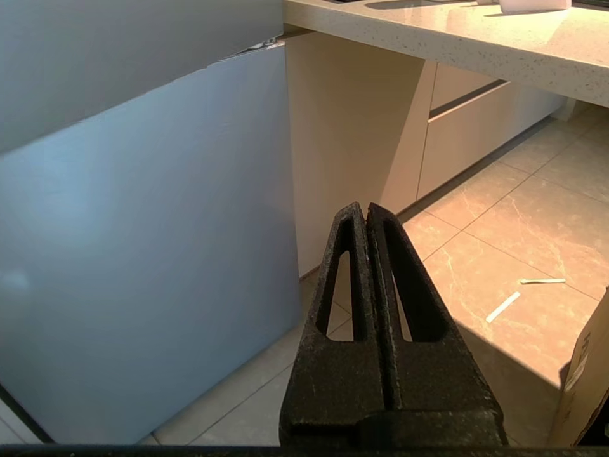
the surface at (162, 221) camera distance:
694 millimetres
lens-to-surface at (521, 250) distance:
1317 millimetres
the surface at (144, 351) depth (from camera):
805 millimetres
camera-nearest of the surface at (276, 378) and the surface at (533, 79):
The surface at (533, 79)
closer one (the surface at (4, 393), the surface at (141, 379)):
The surface at (4, 393)
